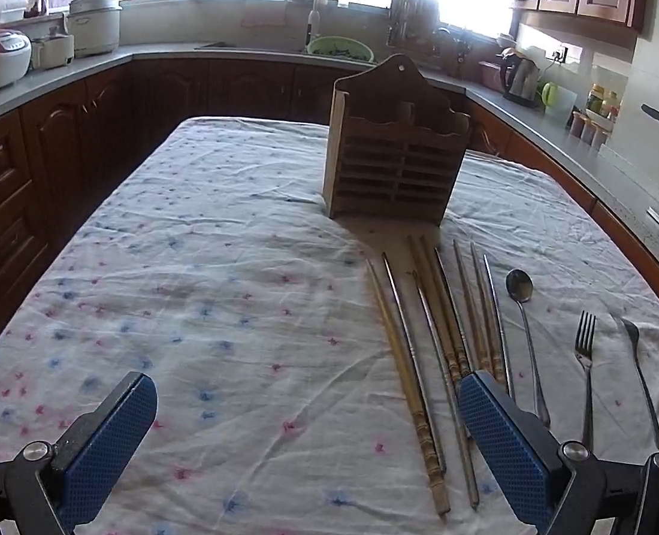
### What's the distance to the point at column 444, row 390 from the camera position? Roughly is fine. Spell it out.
Twenty-five centimetres.

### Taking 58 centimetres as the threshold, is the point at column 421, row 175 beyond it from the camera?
No.

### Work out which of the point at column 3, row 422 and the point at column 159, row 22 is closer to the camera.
The point at column 3, row 422.

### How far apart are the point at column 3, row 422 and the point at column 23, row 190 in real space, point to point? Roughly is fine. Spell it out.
Ninety-seven centimetres.

